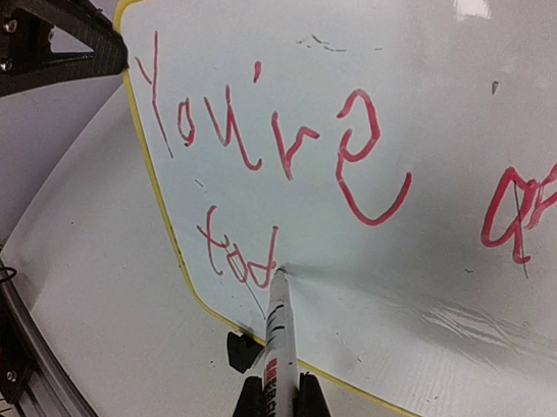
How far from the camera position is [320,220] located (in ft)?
0.42

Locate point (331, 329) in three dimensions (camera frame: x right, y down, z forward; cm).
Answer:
(2.6, 6.0, 16.4)

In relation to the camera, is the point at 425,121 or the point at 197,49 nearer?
the point at 425,121

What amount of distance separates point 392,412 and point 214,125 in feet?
0.65

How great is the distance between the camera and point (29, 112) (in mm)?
438

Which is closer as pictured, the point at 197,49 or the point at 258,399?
the point at 258,399

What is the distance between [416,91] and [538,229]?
0.05m

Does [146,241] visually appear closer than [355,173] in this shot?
No

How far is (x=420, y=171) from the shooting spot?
9.3cm

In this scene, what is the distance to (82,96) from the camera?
1.655 ft

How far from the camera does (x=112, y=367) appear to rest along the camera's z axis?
274 millimetres

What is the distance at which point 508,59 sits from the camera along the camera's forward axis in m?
0.06

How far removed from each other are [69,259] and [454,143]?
415 mm

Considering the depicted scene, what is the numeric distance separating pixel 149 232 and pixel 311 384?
0.955 feet

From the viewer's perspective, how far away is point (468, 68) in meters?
0.07

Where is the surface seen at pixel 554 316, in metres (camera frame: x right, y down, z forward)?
(0.089, 0.035, 0.085)

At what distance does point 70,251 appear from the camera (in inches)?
14.60
